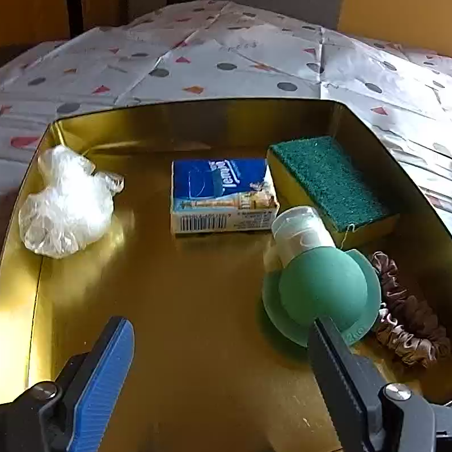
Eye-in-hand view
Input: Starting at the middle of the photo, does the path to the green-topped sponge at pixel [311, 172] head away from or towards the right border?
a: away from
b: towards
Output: b
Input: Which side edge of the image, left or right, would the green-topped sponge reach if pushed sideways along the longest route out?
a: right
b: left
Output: b
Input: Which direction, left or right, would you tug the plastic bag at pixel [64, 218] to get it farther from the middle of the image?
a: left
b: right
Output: a
